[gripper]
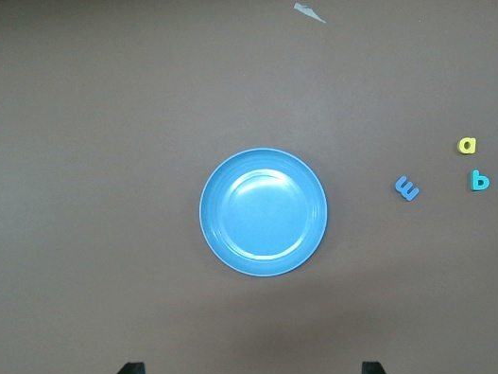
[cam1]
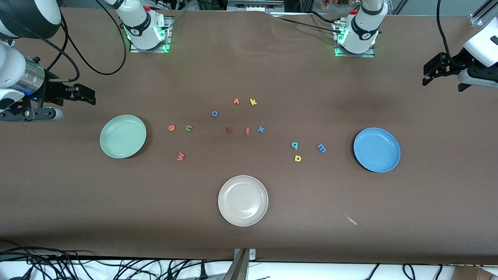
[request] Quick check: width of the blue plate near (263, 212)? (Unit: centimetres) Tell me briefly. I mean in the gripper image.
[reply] Roughly 19.9 centimeters.
